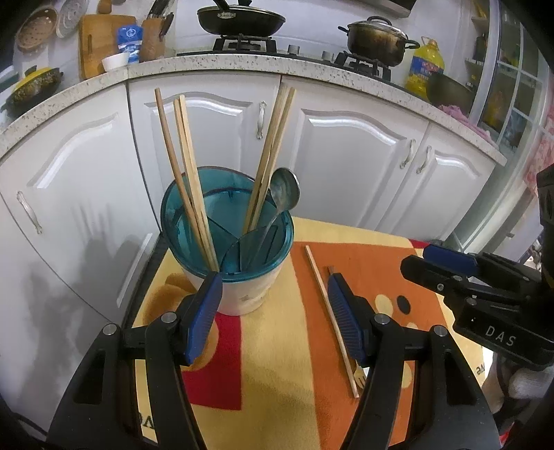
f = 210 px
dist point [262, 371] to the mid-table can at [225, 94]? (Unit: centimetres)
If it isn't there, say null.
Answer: null
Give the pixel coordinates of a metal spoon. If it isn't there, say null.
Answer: [286, 190]
